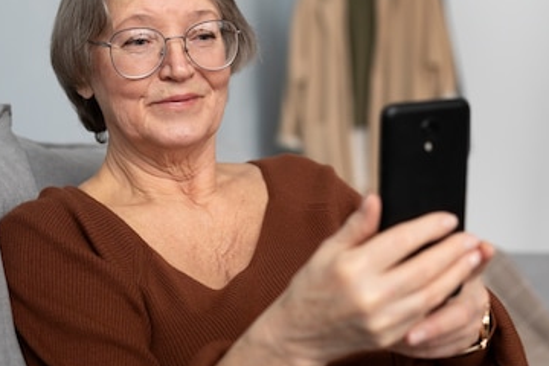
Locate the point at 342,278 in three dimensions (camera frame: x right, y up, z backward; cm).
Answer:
(5, -7, -86)

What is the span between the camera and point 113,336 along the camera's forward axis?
1109 millimetres

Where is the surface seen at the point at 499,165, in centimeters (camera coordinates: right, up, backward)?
(86, 7, -435)

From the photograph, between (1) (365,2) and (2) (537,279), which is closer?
(2) (537,279)

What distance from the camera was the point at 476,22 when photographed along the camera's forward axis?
435cm

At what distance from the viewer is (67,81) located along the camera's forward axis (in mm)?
1496

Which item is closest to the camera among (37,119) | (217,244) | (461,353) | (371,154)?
(461,353)

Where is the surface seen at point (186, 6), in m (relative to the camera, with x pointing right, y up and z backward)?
(-0.11, 0.21, -1.40)

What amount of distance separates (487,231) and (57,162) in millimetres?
3050

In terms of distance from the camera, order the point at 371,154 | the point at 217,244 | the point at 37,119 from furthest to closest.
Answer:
the point at 371,154, the point at 37,119, the point at 217,244

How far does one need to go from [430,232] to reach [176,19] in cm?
62

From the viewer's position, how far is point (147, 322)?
1.21m

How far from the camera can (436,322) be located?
0.97 m

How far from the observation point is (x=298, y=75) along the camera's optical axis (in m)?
4.04

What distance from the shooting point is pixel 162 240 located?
1344 millimetres

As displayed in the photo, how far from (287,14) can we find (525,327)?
2.75m

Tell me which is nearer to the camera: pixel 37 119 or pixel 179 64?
pixel 179 64

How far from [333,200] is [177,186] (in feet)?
0.66

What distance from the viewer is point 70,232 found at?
48.1 inches

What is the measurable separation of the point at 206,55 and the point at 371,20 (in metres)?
2.68

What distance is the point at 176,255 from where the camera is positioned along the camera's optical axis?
1327mm

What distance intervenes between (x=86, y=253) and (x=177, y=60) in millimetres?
313

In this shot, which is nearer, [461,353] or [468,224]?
[461,353]
